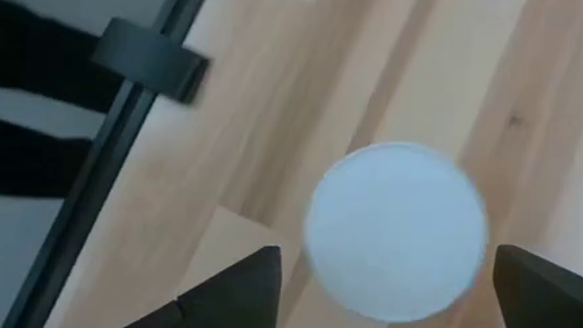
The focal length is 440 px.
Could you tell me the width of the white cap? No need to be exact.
My estimate is 5 cm.
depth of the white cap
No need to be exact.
Depth: 11 cm.
